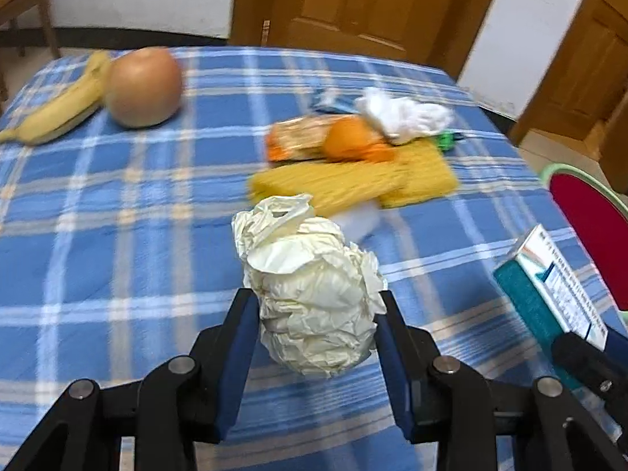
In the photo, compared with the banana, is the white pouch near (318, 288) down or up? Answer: down
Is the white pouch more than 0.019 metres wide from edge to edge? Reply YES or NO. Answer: YES
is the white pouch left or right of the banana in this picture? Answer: right
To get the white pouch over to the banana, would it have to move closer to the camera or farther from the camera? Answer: farther
